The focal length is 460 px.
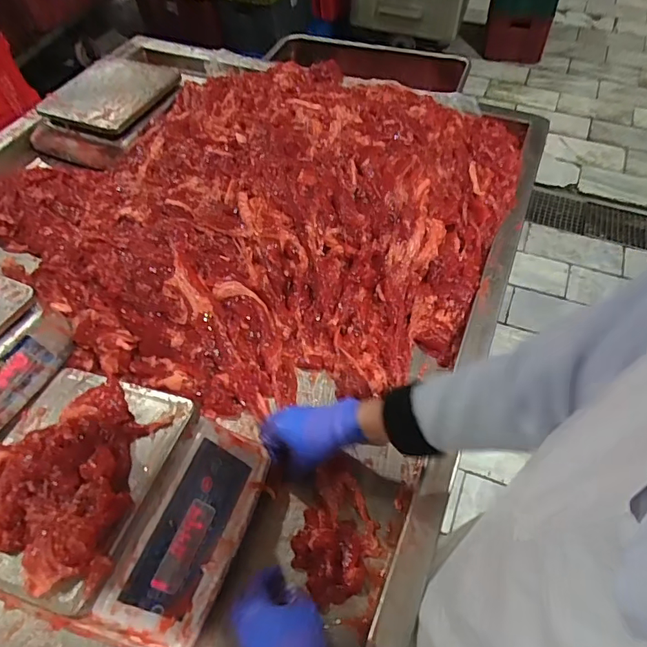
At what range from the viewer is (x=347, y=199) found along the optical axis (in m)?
0.75

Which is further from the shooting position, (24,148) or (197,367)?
(24,148)

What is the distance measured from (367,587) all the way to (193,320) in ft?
1.41

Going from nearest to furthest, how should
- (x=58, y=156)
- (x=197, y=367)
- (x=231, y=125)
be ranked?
(x=197, y=367) < (x=231, y=125) < (x=58, y=156)

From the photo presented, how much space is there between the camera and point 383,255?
0.72 metres

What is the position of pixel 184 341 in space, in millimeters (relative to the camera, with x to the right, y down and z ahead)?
(-198, 27, 685)

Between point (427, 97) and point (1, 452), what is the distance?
3.002 feet

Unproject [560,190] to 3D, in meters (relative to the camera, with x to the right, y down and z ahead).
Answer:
(1.081, -0.603, 2.044)

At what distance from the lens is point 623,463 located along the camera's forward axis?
0.610 ft

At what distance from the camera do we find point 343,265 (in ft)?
2.40

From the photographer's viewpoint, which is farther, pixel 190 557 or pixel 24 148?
pixel 24 148

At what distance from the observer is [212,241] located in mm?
752

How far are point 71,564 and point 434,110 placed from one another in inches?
36.36

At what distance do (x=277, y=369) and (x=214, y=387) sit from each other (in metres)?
0.09

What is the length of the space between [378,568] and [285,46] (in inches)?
65.31

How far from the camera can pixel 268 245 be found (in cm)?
74.2

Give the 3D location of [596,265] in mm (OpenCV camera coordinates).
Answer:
(1123, -236, 1816)

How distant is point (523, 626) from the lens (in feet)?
0.68

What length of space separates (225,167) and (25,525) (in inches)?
23.81

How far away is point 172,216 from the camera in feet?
2.52

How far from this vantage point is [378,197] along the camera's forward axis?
75.5cm

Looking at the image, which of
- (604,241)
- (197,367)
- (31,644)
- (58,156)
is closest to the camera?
(31,644)

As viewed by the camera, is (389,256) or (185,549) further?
(389,256)
